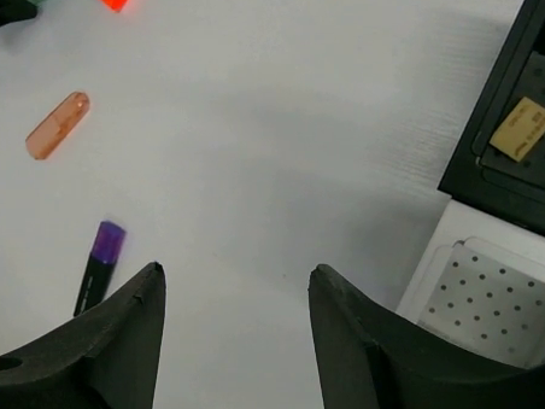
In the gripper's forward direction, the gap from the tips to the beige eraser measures 13.0 centimetres.
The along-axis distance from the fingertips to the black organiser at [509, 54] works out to 9.2 centimetres.
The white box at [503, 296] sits 22.3 centimetres from the gripper's fingertips.
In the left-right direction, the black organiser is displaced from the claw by 11.3 centimetres to the right.
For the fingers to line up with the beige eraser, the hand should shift 16.5 centimetres to the right.
